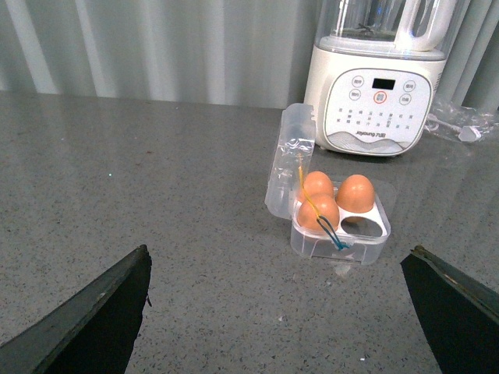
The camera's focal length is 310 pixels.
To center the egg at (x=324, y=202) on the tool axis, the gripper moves 6.8cm to the right and 9.8cm down.
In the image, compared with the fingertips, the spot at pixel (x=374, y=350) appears lower.
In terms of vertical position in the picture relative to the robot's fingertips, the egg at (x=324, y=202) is further up.
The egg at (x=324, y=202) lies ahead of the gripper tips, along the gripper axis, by 18.9cm.
